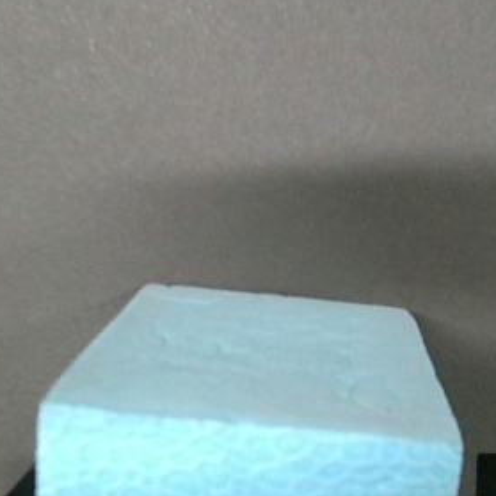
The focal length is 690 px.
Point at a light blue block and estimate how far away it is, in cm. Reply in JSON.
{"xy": [251, 454], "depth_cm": 9.8}
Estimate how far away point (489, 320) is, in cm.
15.2
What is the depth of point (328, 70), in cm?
14.2
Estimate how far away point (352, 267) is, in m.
0.150
